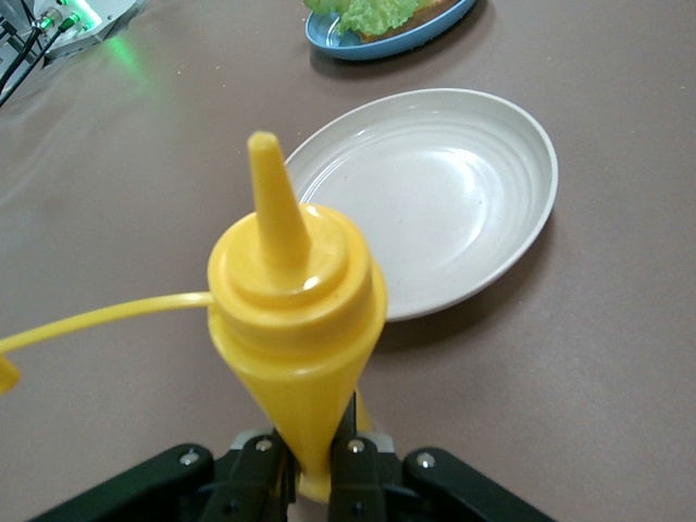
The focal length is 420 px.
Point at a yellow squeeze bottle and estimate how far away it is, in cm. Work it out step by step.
Position in the image: (298, 312)
Edge pixels: (210, 290), (375, 343)
Span in the image = √((375 - 210)² + (343 - 290)²) = 173 px
Real span ≈ 3.7 cm
Distance = focal length × real span / span in the image = 420 × 3.7 / 173 = 9.0 cm
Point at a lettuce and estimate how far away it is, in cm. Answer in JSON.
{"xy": [368, 16], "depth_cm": 41.9}
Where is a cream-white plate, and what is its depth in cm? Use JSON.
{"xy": [443, 174], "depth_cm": 29.5}
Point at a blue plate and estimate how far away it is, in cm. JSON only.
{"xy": [346, 46], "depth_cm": 44.2}
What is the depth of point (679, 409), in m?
0.177
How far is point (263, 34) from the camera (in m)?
0.569
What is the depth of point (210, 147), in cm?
44.0
